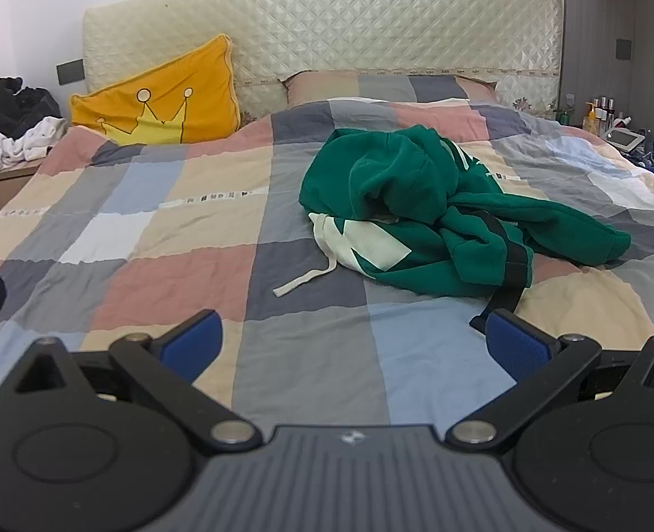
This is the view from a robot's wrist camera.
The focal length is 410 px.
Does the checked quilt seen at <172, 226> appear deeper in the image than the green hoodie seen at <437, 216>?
Yes

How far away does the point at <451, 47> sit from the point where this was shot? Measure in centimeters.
Roughly 119 cm

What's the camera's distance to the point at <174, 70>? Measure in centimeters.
Roughly 113 cm

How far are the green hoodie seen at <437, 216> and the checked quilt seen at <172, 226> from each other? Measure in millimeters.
Roughly 489 mm

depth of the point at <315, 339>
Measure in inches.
Roughly 18 in

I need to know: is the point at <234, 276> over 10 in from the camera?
Yes

